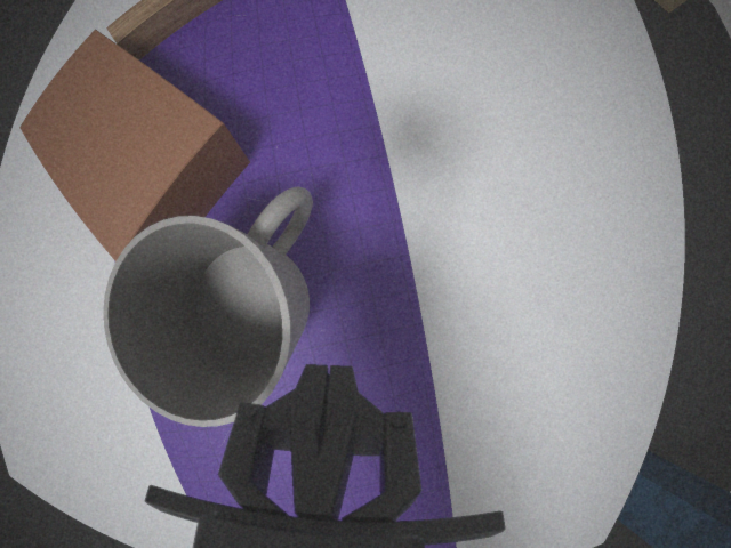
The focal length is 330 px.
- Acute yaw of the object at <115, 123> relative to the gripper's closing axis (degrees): 37
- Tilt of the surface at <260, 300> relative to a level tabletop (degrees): 0
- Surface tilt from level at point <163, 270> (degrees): 90
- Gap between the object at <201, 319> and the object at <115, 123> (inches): 1.0
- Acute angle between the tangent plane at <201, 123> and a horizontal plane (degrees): 0
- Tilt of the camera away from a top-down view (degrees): 6
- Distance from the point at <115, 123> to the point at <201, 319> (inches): 6.0
